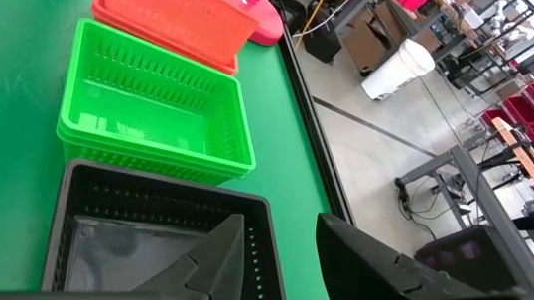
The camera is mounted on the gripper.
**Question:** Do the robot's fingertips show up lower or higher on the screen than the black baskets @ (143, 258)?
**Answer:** higher

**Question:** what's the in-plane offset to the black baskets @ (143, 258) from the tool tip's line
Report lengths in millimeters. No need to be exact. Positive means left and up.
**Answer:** [92, -95]

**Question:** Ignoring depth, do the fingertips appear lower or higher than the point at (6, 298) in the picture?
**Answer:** higher

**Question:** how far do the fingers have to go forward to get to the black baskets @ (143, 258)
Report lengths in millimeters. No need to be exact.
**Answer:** 111

